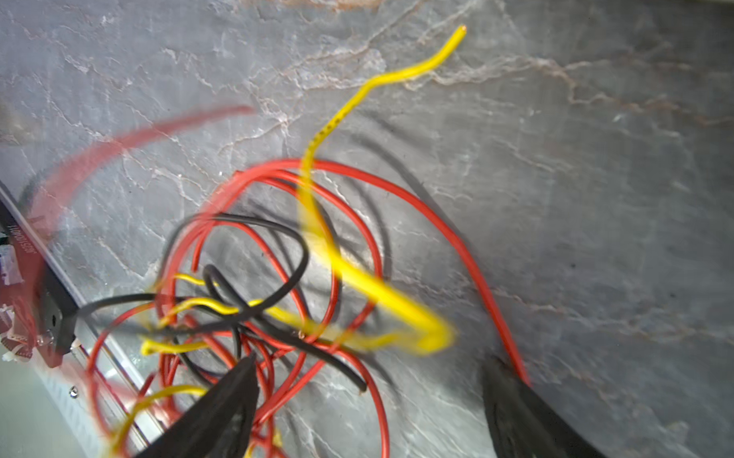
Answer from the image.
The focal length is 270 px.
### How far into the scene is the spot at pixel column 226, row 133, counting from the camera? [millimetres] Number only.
135

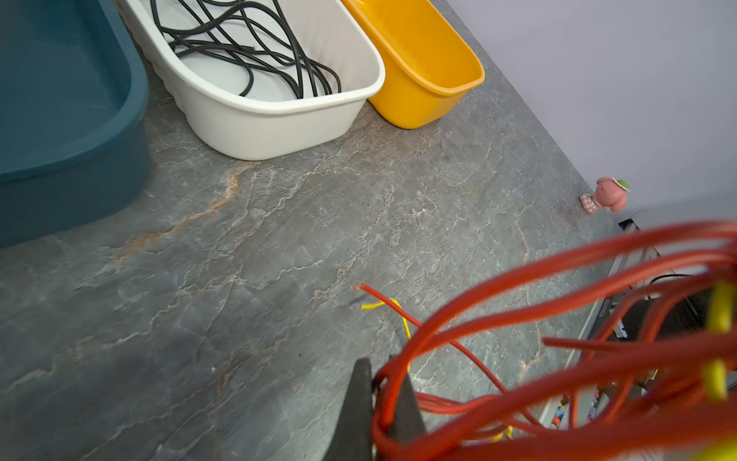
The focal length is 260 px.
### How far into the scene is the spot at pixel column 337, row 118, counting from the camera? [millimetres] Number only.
209

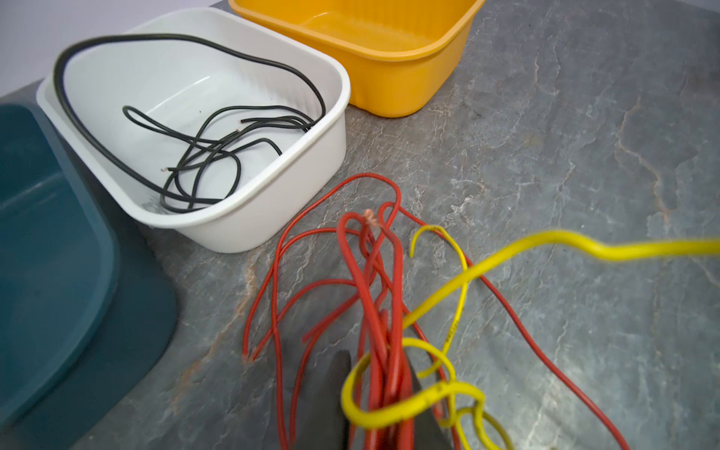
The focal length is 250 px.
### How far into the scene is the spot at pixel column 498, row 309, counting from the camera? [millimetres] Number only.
163

